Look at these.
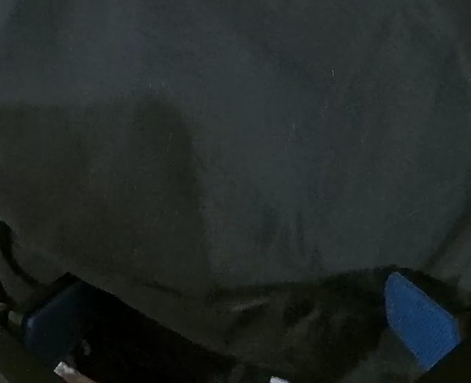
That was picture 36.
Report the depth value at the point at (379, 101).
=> Roughly 5.4 inches.
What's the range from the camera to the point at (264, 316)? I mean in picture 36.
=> 5.2 inches.
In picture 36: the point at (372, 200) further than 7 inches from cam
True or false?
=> false
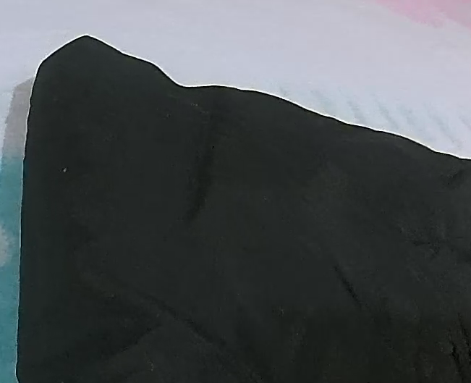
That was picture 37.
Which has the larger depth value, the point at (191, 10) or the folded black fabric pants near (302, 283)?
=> The point at (191, 10) is further.
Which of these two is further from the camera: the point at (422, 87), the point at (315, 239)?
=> The more distant is the point at (422, 87).
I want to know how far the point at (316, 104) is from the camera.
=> About 11.0 inches from the camera.
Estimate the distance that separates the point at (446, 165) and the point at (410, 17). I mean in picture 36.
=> Just about 1.8 inches.
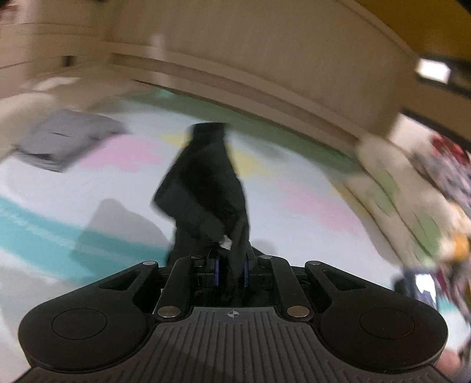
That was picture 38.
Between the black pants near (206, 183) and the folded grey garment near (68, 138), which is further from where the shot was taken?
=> The folded grey garment, it's more distant.
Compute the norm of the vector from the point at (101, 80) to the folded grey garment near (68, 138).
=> It's about 23.6 inches.
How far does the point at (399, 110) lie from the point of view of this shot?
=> Approximately 44.6 inches.
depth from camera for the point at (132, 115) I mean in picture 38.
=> Approximately 31.0 inches.
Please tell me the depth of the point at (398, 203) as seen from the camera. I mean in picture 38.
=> It's roughly 24.3 inches from the lens.
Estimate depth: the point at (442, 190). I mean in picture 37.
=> About 8.6 inches.
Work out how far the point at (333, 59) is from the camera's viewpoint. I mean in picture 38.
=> Approximately 40.6 inches.
